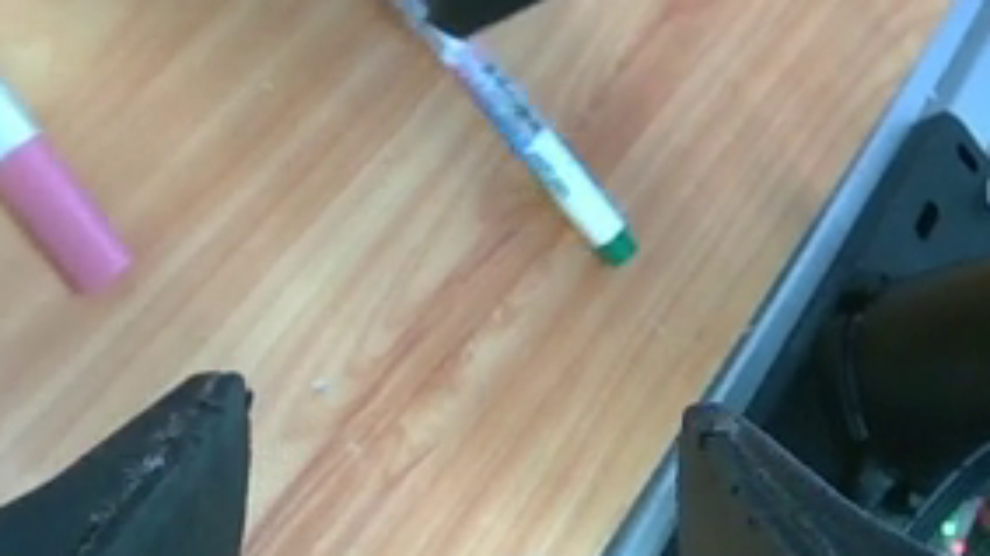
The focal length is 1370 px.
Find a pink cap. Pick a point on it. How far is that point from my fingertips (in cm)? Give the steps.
Where the fingertips would meet: at (459, 427), depth ≈ 14.9 cm
Pink cap: at (64, 222), depth ≈ 25.9 cm
Forward = object depth - fingertip depth = 25.9 - 14.9 = 11.0 cm
Right of the fingertips ≈ -7.5 cm
Down from the fingertips ≈ -2.5 cm
Straight-line distance = √(forward² + right² + down²) = √(11.0² + (-7.5)² + (-2.5)²) = 13.5 cm
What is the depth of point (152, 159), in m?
0.281
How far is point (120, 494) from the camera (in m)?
0.108
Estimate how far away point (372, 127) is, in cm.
31.5
